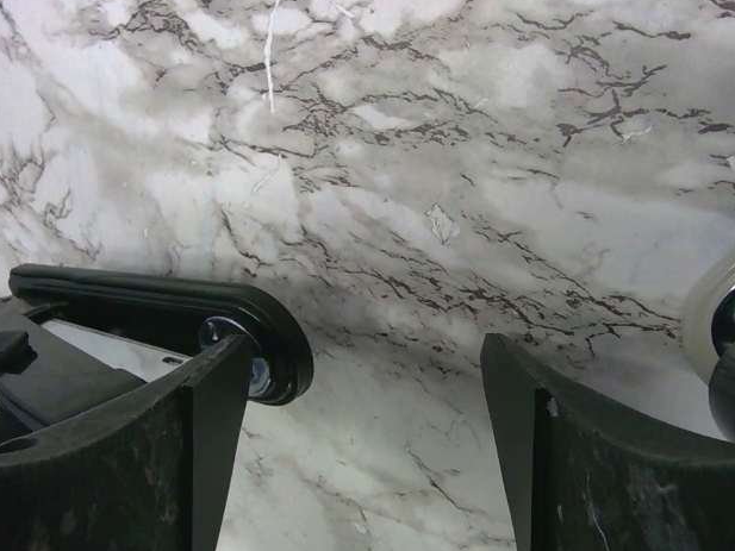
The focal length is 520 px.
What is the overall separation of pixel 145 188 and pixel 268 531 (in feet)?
0.523

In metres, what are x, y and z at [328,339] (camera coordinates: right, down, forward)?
(-0.014, 0.023, 0.185)

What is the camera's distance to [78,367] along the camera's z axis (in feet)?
0.548

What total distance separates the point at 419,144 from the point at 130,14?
0.454ft

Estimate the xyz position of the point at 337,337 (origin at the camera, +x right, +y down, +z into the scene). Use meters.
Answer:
(-0.010, 0.022, 0.183)

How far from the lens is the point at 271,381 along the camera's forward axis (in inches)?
6.90

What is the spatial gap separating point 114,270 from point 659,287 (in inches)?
9.06

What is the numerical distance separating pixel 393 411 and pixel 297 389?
1.37 inches

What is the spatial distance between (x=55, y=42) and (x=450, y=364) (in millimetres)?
227

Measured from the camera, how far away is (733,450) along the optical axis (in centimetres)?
6.3

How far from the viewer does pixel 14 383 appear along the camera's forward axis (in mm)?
159

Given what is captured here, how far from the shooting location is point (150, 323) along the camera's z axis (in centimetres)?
20.3

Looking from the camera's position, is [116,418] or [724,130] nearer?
[116,418]

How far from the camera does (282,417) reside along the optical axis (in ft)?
0.681

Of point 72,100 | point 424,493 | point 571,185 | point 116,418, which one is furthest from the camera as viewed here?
point 72,100

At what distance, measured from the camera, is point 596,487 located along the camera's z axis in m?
0.069

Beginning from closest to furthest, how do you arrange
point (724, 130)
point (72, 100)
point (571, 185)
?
point (724, 130) < point (571, 185) < point (72, 100)

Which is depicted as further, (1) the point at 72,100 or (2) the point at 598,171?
(1) the point at 72,100

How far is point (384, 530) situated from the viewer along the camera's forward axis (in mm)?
191

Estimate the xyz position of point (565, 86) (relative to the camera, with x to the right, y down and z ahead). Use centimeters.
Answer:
(4.9, -4.7, 12.6)

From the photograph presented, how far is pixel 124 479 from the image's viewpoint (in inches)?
3.09

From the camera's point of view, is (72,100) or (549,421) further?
(72,100)

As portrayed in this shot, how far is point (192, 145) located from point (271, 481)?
5.59 inches
